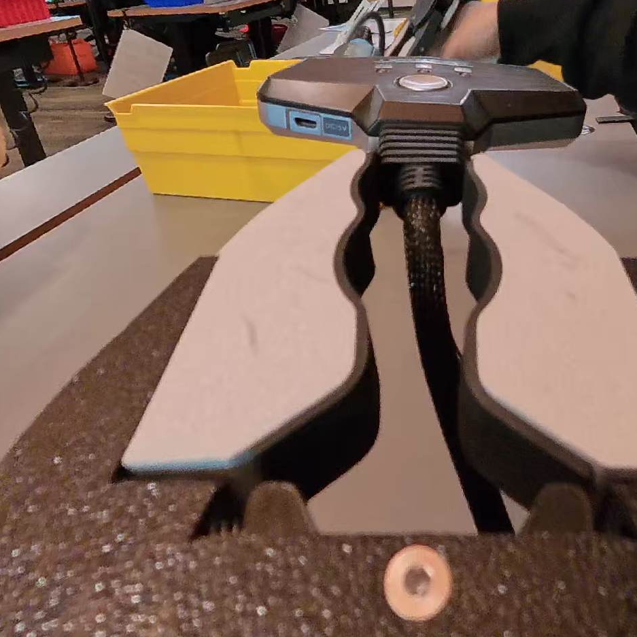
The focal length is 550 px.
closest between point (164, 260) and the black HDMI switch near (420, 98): The black HDMI switch near (420, 98)
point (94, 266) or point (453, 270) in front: Point (453, 270)
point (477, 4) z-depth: 45.9 cm
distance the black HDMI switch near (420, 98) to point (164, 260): 38.7 cm
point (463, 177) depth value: 12.4 cm
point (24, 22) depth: 201.4 cm
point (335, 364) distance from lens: 7.8 cm
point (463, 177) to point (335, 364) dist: 6.8 cm
